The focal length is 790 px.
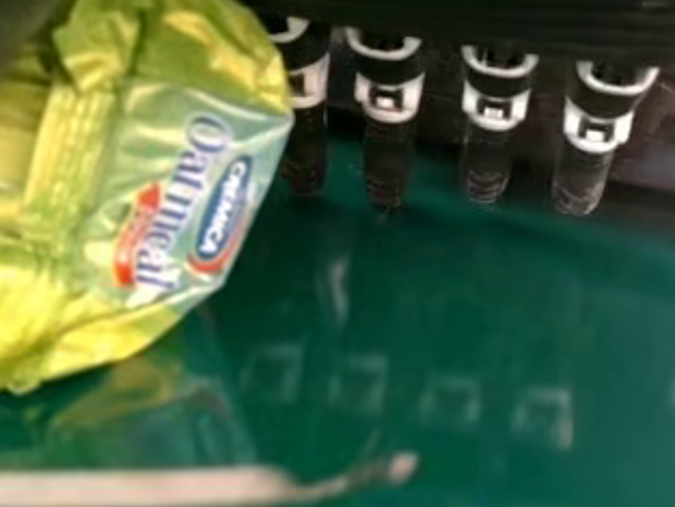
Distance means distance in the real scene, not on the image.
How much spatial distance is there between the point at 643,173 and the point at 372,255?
0.251 ft

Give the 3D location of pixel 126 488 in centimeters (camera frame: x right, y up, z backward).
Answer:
(-2.5, -2.7, -8.8)

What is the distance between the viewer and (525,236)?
0.580ft

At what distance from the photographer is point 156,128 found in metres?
0.104

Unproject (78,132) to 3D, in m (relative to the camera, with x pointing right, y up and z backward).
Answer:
(-0.033, 0.015, -0.098)

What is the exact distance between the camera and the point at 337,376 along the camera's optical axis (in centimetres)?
11.4

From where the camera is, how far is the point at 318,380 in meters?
0.112

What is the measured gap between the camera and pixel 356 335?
12.6 centimetres

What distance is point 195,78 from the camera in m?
0.104

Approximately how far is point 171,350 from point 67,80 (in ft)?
0.142

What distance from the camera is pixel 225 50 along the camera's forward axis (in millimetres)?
104

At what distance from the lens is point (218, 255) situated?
117mm

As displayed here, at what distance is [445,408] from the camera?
0.353ft

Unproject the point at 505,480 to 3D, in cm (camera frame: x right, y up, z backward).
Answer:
(2.0, -2.8, -9.3)

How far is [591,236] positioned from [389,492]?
0.365ft

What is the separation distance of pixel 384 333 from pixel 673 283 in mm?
70

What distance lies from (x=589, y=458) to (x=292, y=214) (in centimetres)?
9.4
